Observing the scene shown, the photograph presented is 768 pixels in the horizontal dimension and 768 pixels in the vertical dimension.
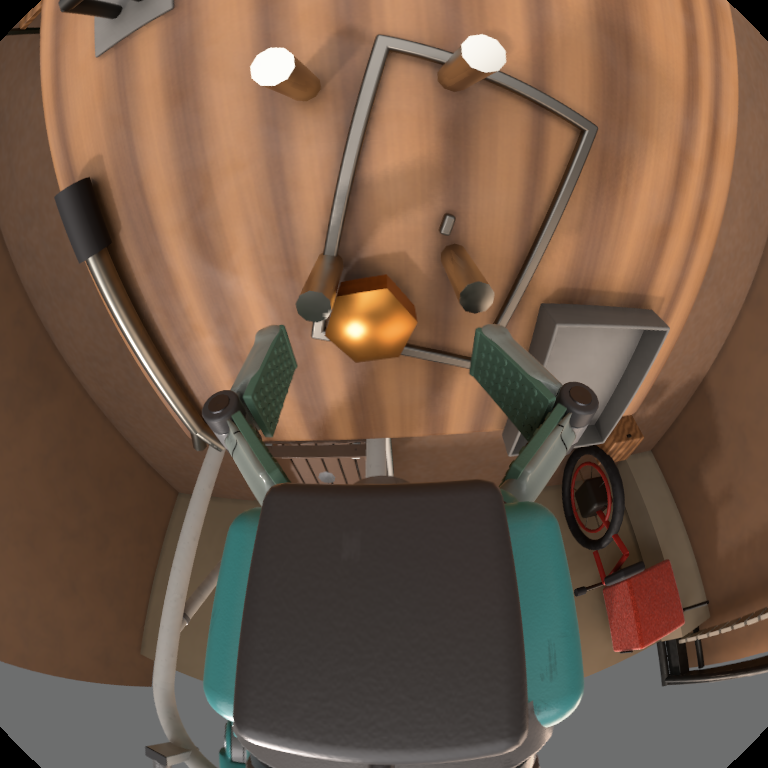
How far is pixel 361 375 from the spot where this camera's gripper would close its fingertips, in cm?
9.1

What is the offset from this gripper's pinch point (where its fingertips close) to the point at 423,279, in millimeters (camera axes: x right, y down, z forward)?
(19, -41, 36)

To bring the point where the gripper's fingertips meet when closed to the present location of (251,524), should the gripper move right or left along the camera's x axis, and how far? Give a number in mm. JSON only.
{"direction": "left", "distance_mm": 30}

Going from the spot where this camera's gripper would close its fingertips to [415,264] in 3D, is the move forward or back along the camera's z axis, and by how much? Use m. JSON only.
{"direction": "forward", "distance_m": 0.030}

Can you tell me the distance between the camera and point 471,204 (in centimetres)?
13.9

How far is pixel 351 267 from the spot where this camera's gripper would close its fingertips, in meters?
0.060

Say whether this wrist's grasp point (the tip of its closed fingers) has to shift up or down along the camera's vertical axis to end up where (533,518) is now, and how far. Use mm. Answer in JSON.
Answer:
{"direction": "down", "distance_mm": 45}

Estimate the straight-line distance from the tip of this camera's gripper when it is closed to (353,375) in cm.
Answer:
9.3

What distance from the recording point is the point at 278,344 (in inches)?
4.87

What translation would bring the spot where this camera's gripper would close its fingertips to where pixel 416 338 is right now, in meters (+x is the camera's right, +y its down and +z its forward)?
(0.018, -0.011, 0.066)

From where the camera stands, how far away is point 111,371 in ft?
4.037

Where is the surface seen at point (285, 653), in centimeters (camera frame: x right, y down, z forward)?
(-1.0, 2.8, 2.2)

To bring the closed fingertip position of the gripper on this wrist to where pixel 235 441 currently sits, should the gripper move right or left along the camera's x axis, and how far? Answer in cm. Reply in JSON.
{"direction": "left", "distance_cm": 5.2}

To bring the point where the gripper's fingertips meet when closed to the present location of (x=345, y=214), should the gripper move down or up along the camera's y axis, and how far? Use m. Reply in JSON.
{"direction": "up", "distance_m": 0.067}

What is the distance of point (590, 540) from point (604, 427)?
185.1 cm

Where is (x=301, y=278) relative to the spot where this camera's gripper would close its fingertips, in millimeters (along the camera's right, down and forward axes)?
(-52, -42, 35)

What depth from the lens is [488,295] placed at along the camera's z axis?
12.4 centimetres

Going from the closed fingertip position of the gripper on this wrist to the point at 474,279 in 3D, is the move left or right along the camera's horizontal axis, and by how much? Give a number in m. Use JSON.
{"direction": "right", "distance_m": 0.034}

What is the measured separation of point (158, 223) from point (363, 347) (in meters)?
0.151

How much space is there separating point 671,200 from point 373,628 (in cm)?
25.6
